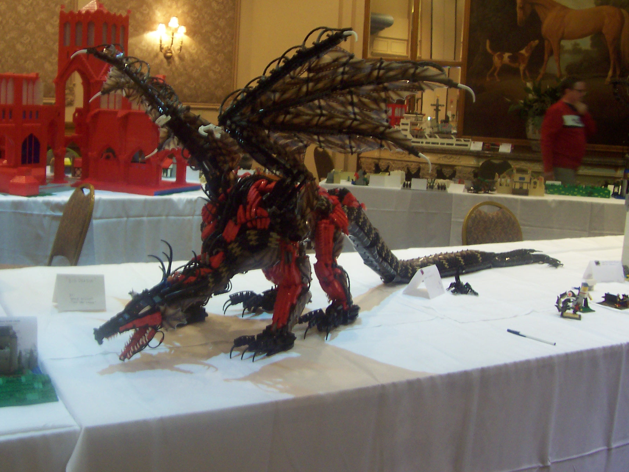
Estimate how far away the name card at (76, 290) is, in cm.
224.3
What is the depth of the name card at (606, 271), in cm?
295.1
